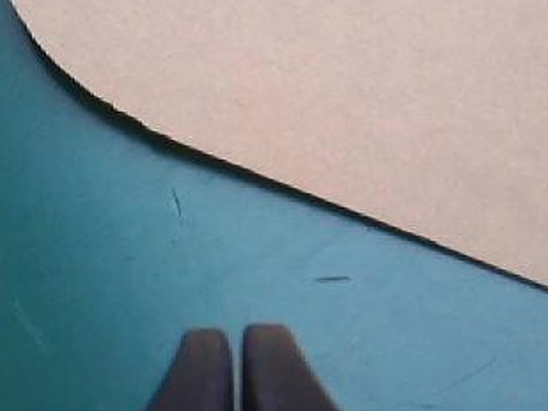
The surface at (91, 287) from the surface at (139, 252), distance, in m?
0.017 m.

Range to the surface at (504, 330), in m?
0.251 m.

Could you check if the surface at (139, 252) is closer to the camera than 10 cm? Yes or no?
No.

